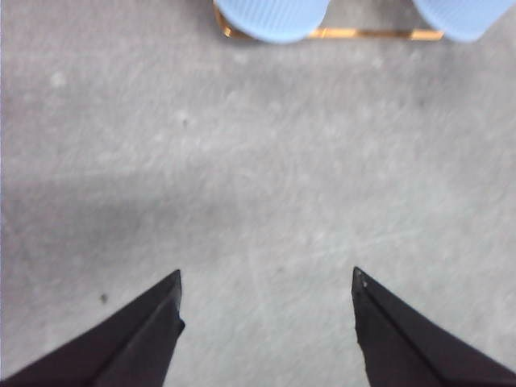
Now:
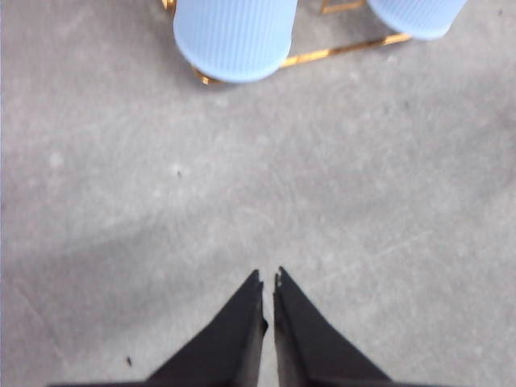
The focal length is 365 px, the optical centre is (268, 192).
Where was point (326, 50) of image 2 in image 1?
[353, 30]
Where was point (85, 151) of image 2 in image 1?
[91, 77]
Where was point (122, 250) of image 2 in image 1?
[113, 187]
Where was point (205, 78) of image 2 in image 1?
[227, 29]
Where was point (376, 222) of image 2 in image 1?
[371, 211]
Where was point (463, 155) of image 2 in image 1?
[465, 163]
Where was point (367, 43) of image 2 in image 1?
[395, 32]
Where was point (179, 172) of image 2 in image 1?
[185, 120]
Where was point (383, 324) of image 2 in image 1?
hidden
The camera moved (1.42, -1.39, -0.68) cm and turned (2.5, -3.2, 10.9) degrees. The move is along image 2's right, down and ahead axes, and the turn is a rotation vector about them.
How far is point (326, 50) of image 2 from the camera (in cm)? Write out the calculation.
Match in image 1: (353, 30)
Lens distortion: small
Without the rotation = (353, 30) rotated by (-2.5, 3.2, -10.9) degrees = (342, 32)
Shift in y = 32 − 50 = -18 px
Pixels from centre = 32 − 192 = -160 px
Depth = (focal length × move down − pixels from centre × move ahead) ÷ shift = (365 × (-1.39) − (-160) × (-0.68)) ÷ (-18) = (-507.35 − 108.8) ÷ (-18) = -616.15 ÷ (-18) = 34.2 cm
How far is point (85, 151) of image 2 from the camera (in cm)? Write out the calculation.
Match in image 1: (91, 77)
Lens distortion: small
Without the rotation = (91, 77) rotated by (-2.5, 3.2, -10.9) degrees = (101, 129)
Shift in y = 129 − 151 = -22 px
Pixels from centre = 129 − 192 = -63 px
Depth = (focal length × move down − pixels from centre × move ahead) ÷ shift = (365 × (-1.39) − (-63) × (-0.68)) ÷ (-22) = (-507.35 − 42.84) ÷ (-22) = -550.19 ÷ (-22) = 25.0 cm
